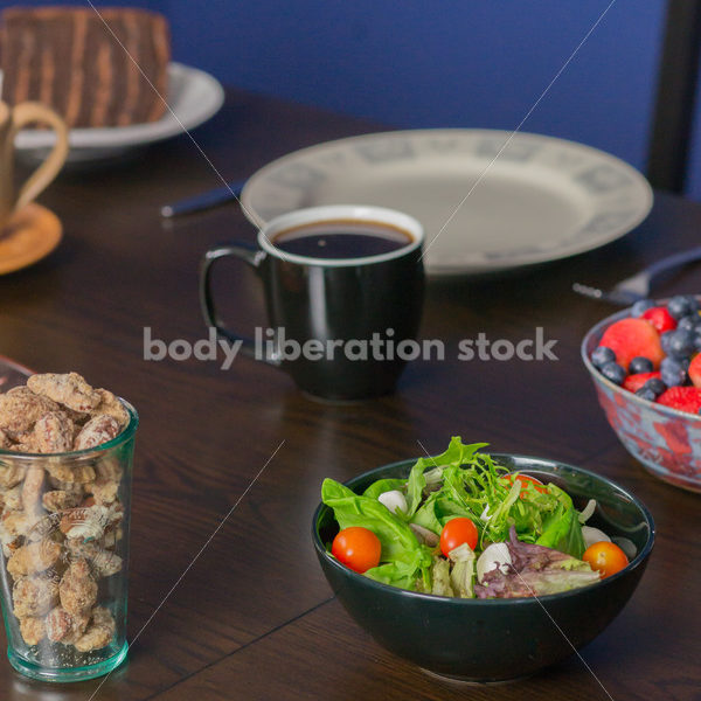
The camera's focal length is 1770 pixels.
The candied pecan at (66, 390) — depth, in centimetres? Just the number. 75.4
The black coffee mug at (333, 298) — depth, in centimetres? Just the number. 97.7
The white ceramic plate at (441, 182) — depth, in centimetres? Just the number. 130.9
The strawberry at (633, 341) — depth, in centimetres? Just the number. 92.6
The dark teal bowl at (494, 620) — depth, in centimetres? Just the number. 71.7
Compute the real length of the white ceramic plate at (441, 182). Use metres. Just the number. 0.285
